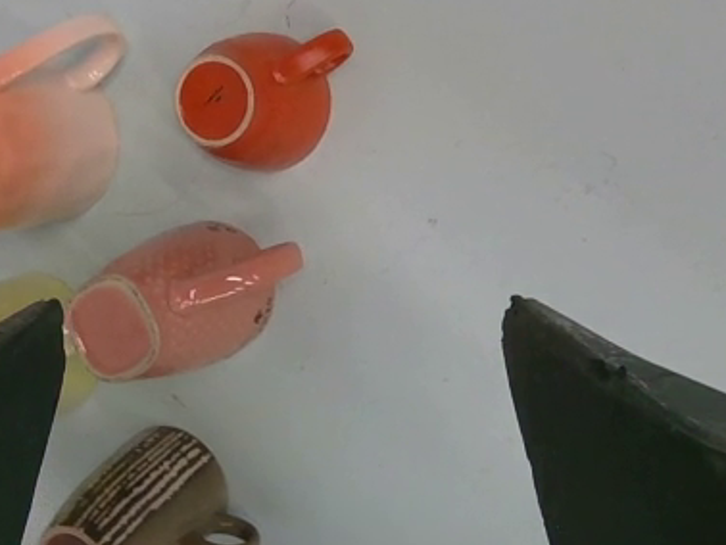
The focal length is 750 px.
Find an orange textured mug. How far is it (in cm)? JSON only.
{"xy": [254, 104], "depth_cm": 30.3}
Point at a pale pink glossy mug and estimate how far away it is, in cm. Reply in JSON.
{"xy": [185, 300], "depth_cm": 30.6}
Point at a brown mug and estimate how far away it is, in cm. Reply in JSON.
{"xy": [146, 511], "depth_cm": 35.0}
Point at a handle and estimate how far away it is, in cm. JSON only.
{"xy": [327, 50], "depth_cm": 32.0}
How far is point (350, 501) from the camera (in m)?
0.372
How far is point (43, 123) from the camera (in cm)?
34.6
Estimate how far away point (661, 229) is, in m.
0.300
